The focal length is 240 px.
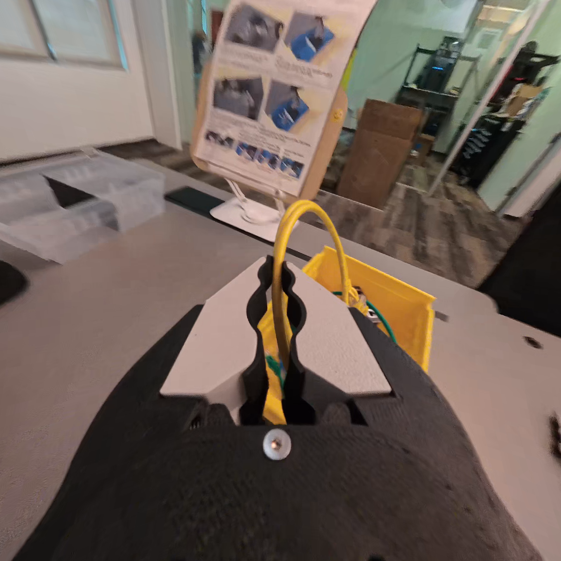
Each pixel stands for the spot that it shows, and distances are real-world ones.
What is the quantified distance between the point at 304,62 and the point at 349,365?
22.89 inches

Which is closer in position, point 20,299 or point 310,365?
point 310,365

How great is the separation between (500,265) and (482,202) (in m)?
3.979

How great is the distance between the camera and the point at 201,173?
269.8 centimetres

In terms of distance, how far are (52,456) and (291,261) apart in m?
0.485

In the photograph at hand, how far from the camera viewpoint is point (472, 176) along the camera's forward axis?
3.984 m

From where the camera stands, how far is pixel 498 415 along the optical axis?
380 mm

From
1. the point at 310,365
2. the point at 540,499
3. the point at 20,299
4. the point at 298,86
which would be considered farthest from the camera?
the point at 298,86

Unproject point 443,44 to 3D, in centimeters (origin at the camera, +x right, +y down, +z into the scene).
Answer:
(325.7, -470.6, 468.9)

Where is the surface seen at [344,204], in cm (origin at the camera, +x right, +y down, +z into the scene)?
(73.5, -86.6, 269.9)

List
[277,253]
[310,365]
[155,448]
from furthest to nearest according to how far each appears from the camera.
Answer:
[277,253] → [310,365] → [155,448]

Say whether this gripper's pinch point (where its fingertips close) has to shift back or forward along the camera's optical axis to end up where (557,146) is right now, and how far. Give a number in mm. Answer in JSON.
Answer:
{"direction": "forward", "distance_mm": 2554}

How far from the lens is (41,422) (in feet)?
0.896

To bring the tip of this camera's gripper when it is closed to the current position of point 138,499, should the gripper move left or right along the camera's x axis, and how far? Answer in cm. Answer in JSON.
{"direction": "left", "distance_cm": 2.4}

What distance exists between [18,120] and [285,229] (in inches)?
128.91

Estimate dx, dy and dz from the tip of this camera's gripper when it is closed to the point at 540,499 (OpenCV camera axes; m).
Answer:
(0.342, 0.298, 0.153)

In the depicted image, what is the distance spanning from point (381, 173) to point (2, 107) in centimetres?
344.1

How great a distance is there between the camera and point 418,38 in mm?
4818

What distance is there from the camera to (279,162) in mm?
512

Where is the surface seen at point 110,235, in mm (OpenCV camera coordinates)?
(-373, -100, 518)

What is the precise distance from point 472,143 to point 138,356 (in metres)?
5.975

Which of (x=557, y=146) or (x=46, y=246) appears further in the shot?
(x=557, y=146)

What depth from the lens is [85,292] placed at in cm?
41.3

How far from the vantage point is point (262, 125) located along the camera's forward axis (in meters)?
0.506

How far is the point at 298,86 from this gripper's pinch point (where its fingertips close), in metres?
0.482

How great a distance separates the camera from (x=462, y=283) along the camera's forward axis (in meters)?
1.914
